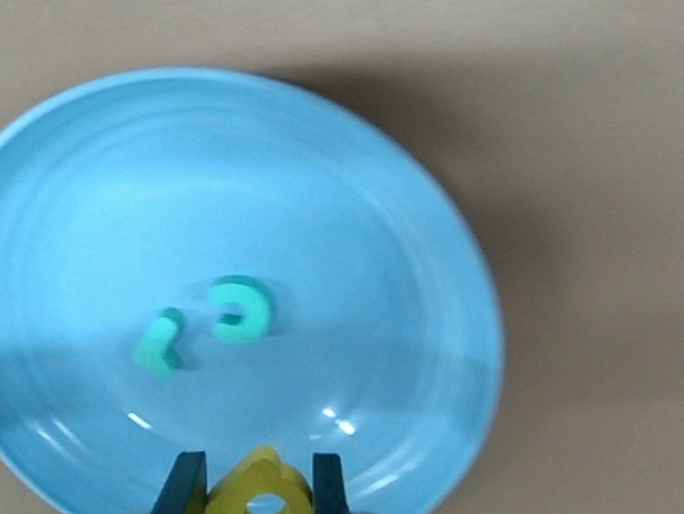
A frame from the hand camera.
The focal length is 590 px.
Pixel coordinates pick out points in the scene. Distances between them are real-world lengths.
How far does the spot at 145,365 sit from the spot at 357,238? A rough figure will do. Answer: I'd say 9 centimeters.
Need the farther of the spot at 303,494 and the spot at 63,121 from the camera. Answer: I think the spot at 63,121.
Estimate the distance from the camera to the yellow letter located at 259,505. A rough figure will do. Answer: Looks like 15 centimeters.
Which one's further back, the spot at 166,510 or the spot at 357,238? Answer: The spot at 357,238 is the more distant one.
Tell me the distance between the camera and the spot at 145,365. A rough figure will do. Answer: 22 centimeters or so.
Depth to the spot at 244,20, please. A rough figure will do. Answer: Close to 18 centimeters.
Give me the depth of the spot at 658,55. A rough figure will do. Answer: 18 centimeters from the camera.
